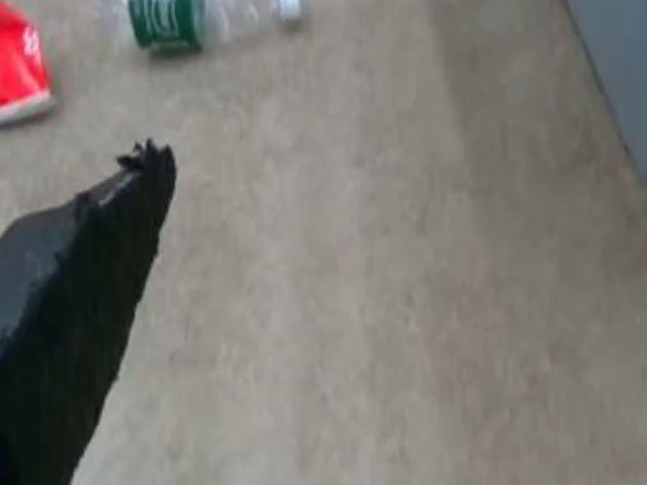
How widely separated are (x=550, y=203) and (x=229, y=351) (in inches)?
9.20

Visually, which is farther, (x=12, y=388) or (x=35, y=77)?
(x=35, y=77)

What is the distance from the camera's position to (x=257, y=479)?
0.368 meters

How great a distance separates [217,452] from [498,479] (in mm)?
162

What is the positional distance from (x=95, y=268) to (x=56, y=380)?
1.3 cm

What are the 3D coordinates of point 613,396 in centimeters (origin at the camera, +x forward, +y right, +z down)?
(35.5, 16.9, 6.7)

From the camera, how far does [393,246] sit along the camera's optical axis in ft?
1.424

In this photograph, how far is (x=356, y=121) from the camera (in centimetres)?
50.3

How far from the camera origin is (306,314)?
418mm

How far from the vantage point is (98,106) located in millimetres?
561

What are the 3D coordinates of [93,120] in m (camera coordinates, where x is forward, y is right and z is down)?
(0.552, -0.197, -0.080)

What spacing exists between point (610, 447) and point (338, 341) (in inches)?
6.57

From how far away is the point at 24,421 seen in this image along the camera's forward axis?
74mm

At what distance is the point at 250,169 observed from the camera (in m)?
0.494

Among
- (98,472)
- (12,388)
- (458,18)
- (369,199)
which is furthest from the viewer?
(458,18)

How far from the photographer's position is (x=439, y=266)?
0.420m

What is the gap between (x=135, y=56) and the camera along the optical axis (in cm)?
59.0

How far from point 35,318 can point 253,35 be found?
520mm

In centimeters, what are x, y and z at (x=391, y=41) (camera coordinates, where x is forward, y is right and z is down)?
(54.6, 6.2, -13.6)

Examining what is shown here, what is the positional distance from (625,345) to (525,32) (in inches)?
9.56

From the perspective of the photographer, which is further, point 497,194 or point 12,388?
point 497,194

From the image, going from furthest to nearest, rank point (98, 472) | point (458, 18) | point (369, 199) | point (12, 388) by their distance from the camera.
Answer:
point (458, 18) > point (369, 199) > point (98, 472) > point (12, 388)

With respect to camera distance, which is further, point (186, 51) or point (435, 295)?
point (186, 51)
